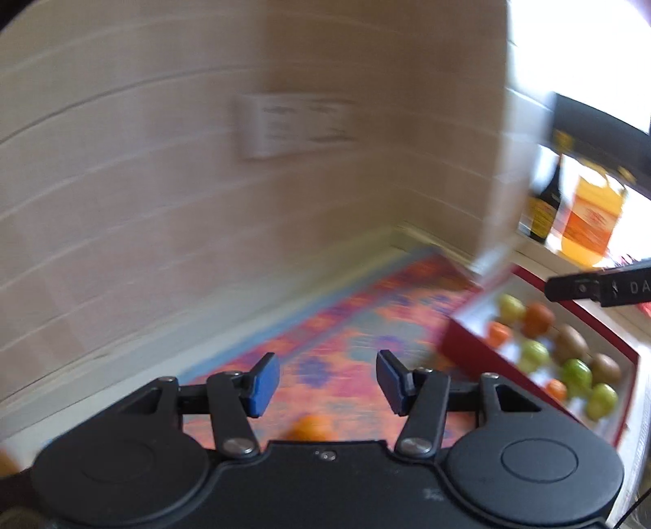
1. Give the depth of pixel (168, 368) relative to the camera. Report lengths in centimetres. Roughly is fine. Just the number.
38
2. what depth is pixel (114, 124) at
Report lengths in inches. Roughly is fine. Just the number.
9
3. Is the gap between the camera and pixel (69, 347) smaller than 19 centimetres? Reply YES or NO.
NO
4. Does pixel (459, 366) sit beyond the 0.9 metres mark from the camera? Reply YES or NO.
NO
